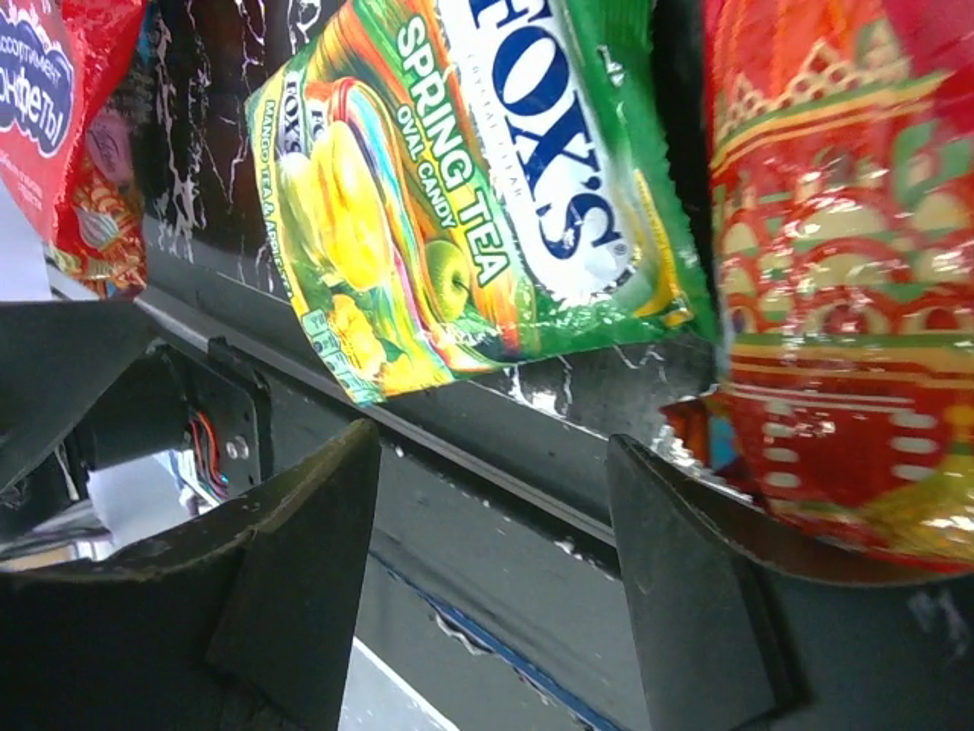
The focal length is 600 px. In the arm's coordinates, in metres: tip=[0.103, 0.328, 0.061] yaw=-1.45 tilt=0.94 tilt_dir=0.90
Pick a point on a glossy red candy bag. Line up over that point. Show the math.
Glossy red candy bag: at (66, 52)
Where the gripper would land: (595, 406)
Offset right in the image: about -0.243 m
Offset up in the image: about 0.130 m
Image right, in the arm's axes = (cos(yaw), sin(yaw)) = (cos(-1.45), sin(-1.45)) = (0.121, -0.993)
Image up, in the arm's axes = (-sin(yaw), cos(yaw)) = (0.993, 0.121)
Move = offset right * image right + offset up * image up = -0.243 * (0.121, -0.993) + 0.130 * (0.993, 0.121) = (0.100, 0.257) m
Goal = tip + move = (0.103, 0.328) + (0.100, 0.257) = (0.203, 0.585) m
Distance to move = sqrt(0.100^2 + 0.257^2) = 0.276 m
Lined up to begin with (within 0.02 m)? 0.276 >= 0.02, so no
